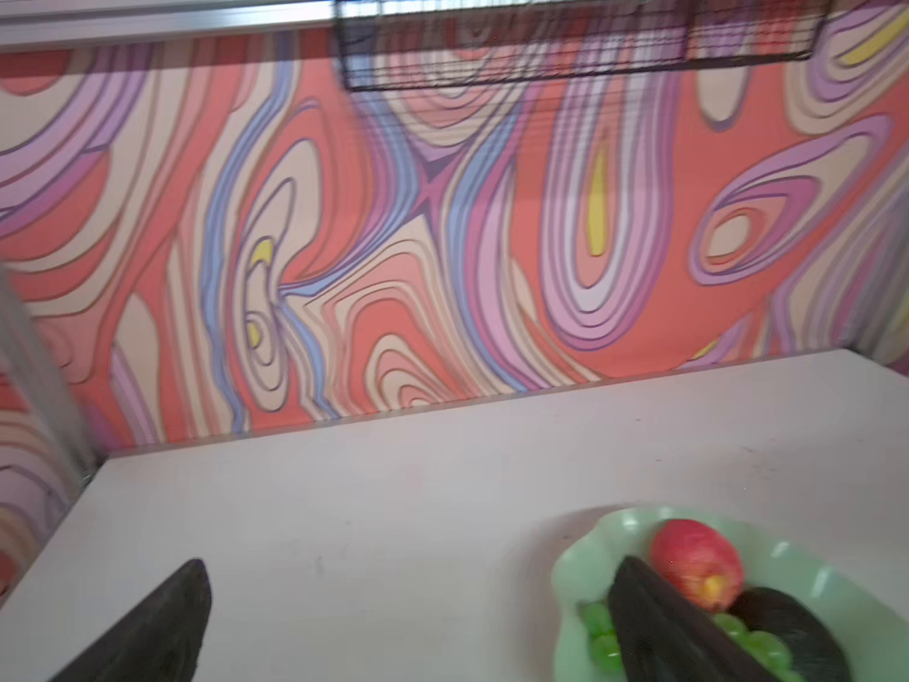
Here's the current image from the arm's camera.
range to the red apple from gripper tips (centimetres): 30
